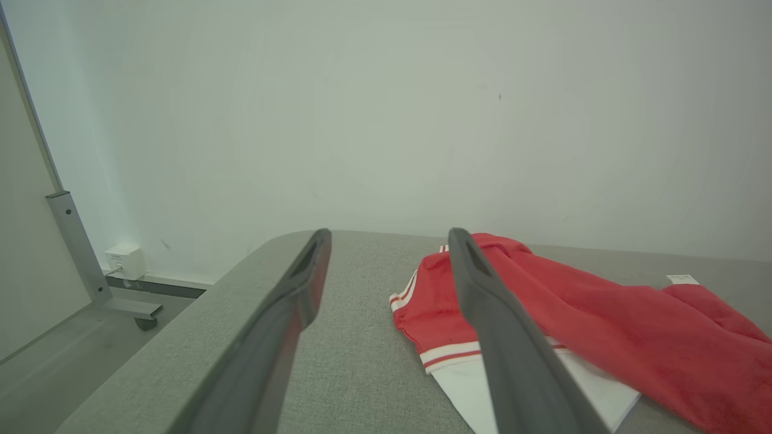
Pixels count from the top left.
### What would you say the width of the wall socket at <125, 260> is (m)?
0.101 meters.

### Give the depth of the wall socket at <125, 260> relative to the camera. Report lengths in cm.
80.2 centimeters.

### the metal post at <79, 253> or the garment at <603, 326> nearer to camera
The garment.

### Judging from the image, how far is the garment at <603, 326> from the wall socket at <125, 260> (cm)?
108.8 centimeters.

